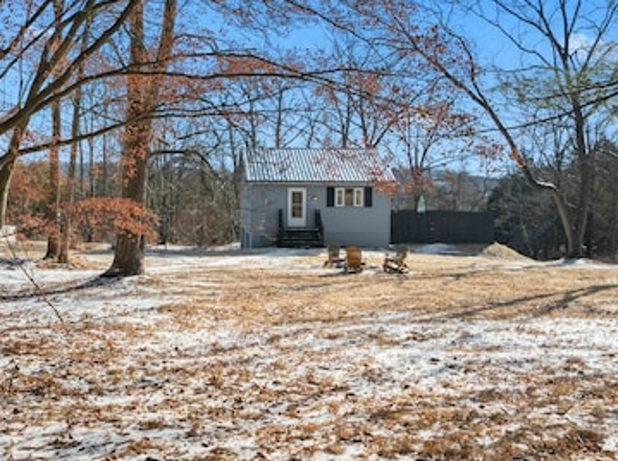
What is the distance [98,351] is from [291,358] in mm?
1981

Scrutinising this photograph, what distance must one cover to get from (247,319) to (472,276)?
9.30 m

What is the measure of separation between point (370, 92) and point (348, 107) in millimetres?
990

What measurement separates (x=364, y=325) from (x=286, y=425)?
432 cm

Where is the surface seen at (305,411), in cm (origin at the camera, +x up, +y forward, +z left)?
(-129, 483, 4)

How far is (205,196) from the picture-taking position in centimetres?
3225

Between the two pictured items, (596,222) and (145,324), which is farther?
(596,222)

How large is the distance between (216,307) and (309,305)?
1.52 m

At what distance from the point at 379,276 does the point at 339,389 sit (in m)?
11.0

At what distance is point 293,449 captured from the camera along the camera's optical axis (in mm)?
3986

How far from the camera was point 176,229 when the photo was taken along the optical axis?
107ft

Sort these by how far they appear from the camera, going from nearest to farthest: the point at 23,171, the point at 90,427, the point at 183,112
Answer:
the point at 90,427 → the point at 183,112 → the point at 23,171

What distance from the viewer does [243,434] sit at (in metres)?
4.26

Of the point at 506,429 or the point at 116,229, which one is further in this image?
the point at 116,229

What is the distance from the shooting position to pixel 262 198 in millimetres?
27278

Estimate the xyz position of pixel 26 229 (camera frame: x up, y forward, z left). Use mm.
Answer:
(8, 11682, 5186)

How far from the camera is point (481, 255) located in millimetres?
27892

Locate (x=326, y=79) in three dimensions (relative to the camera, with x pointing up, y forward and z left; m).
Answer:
(1.47, 6.40, -0.16)

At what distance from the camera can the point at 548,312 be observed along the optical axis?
10.5 metres

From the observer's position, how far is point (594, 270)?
20.0 m

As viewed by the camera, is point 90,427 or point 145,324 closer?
point 90,427

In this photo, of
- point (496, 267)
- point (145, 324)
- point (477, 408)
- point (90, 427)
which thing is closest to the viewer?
point (90, 427)

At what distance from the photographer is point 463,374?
242 inches
